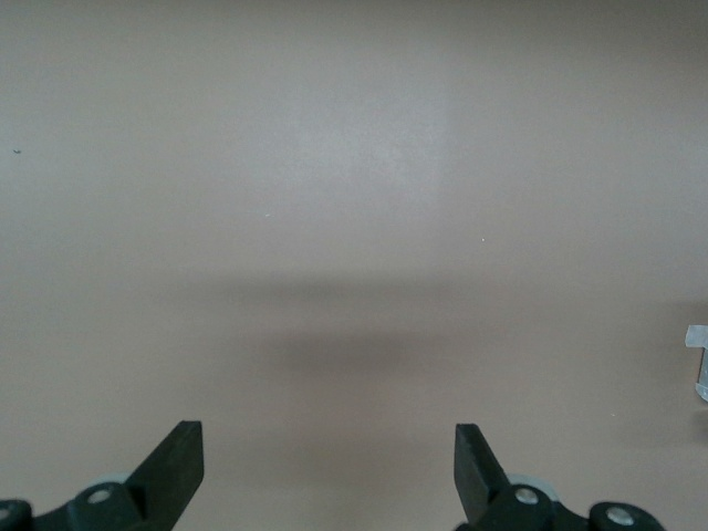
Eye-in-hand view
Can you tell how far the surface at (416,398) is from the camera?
approximately 22.8 in
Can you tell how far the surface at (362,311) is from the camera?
approximately 21.9 in
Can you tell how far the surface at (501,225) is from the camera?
approximately 21.3 in
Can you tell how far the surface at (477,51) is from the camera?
approximately 19.8 in
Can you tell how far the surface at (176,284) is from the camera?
approximately 21.6 in
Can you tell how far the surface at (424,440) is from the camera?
approximately 23.2 in
